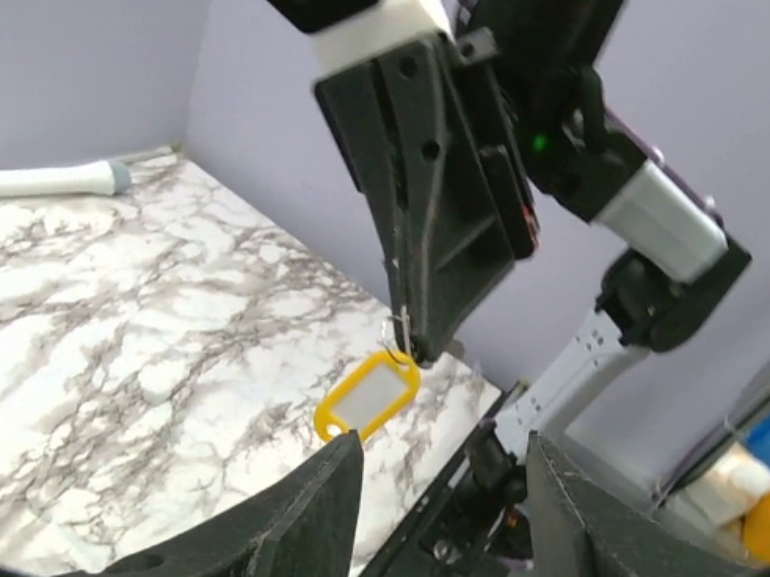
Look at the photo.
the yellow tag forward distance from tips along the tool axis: 6.1 centimeters
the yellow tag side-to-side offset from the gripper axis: 2.6 centimeters left
